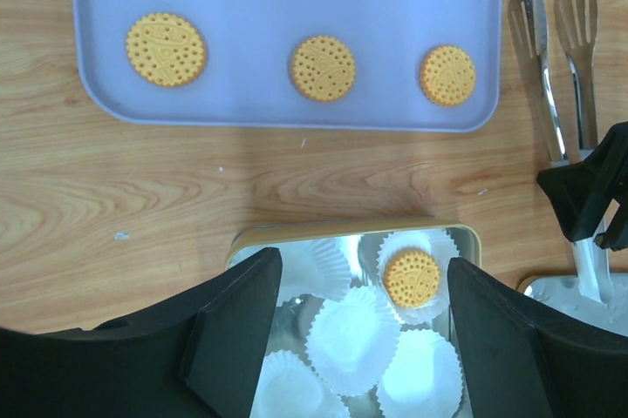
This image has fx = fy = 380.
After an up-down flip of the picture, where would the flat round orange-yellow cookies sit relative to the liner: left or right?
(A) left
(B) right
A
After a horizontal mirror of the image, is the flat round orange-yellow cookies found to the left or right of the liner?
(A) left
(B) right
B
